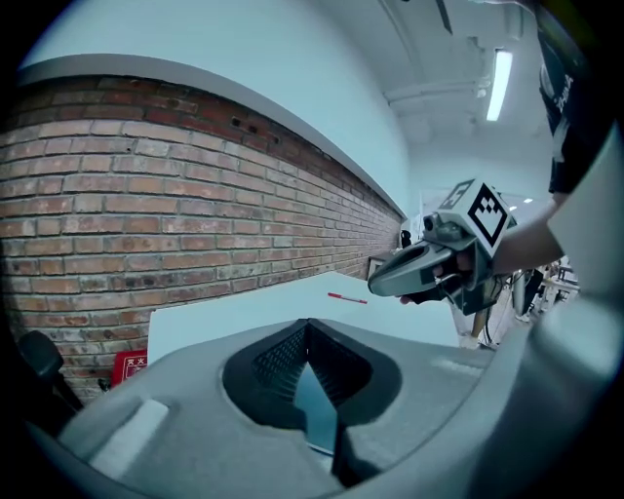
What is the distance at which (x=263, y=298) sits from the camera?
0.448 metres

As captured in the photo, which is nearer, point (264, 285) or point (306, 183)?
point (264, 285)

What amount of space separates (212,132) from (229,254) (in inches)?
18.28

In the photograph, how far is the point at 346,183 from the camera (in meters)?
1.048

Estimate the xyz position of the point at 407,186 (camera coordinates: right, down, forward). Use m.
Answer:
(1.825, -1.109, 2.328)

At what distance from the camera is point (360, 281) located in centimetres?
70.1

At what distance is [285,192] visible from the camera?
2.199 feet

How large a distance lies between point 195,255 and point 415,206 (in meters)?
3.552

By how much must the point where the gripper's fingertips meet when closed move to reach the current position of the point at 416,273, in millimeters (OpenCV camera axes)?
(111, -24, 29)

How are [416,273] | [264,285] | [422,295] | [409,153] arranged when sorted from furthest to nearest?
[409,153] > [264,285] > [422,295] > [416,273]

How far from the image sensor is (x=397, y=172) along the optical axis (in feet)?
5.558

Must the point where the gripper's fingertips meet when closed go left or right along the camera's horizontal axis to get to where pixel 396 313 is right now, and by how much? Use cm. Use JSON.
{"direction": "right", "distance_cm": 27.6}

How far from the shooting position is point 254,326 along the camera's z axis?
0.305 metres

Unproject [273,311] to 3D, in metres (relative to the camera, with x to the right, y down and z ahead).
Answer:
(-0.097, 0.181, 0.383)

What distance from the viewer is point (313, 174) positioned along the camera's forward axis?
788 mm

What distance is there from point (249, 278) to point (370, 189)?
4.629ft

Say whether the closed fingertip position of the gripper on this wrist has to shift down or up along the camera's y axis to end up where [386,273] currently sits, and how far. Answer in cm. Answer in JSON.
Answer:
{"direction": "up", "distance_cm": 2.0}

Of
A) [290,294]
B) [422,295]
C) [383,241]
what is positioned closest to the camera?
[422,295]

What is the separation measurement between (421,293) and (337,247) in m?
0.886

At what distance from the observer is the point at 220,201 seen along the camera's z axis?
0.472 m

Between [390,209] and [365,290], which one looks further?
[390,209]

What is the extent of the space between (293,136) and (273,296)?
2.467 feet

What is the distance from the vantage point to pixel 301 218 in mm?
769

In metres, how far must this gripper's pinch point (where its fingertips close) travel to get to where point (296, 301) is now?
0.370

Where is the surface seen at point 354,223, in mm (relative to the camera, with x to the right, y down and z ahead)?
(388, -192, 1206)

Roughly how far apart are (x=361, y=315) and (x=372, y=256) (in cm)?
131.2

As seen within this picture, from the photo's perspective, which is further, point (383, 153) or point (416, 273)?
point (383, 153)
